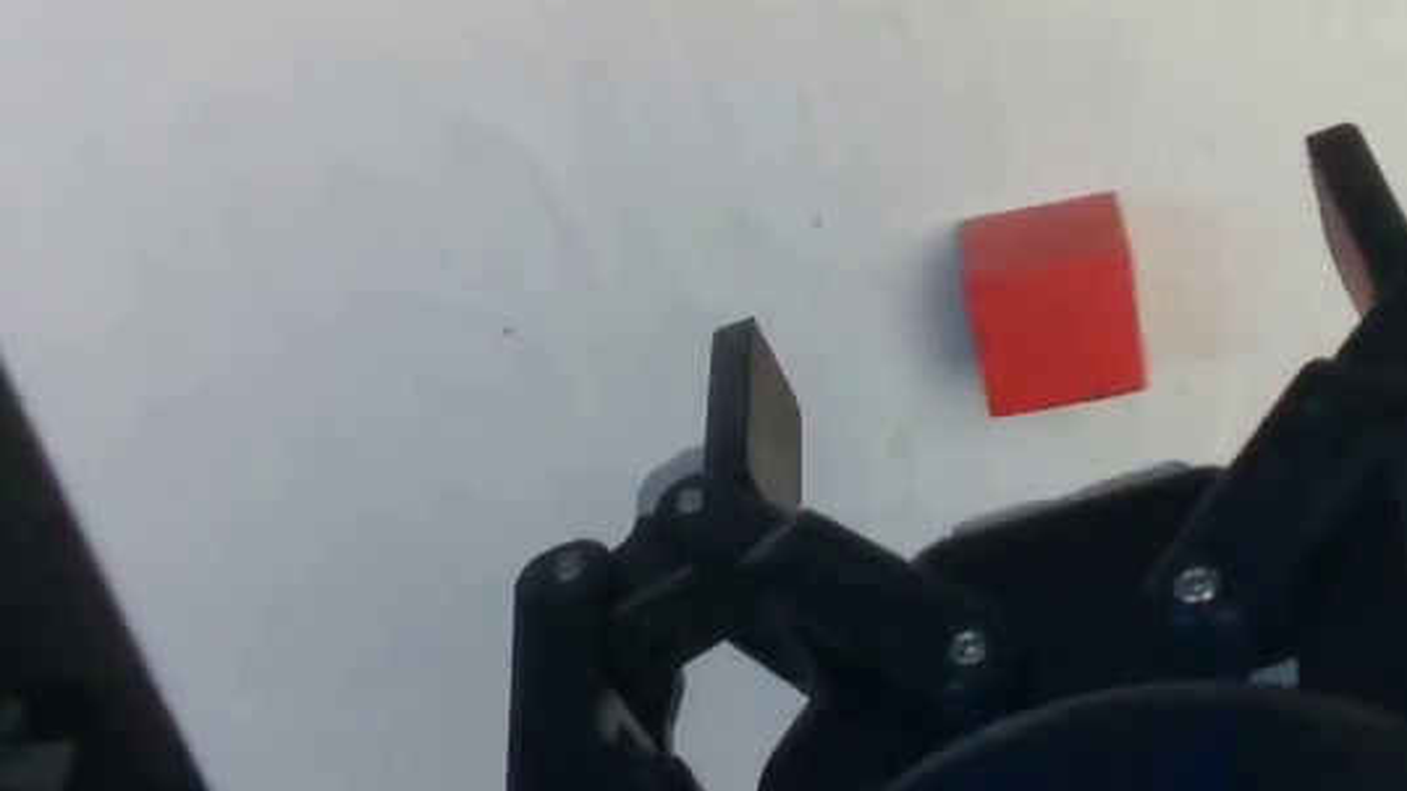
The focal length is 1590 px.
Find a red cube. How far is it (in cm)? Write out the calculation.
Location: (1051, 276)
Opposite edges: (1035, 209), (1072, 402)
Size in the image = √((1072 - 1035)² + (402 - 209)²) = 197 px
True size ≈ 6.3 cm
Depth = focal length × true size / size in the image = 1590 × 6.3 / 197 = 50.8 cm
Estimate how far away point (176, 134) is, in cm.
51.4
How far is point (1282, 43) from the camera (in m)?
0.480
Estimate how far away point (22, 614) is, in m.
1.601
